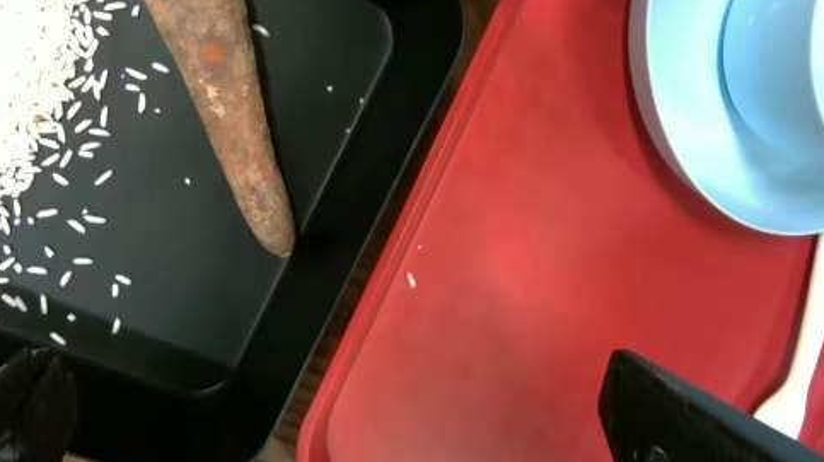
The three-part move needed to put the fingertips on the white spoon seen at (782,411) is 9 in right, 6 in down and 5 in forward.
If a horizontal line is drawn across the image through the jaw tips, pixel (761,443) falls below it.
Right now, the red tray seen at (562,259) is 7 in from the gripper tips.
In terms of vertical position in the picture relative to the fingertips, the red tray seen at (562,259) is further up.
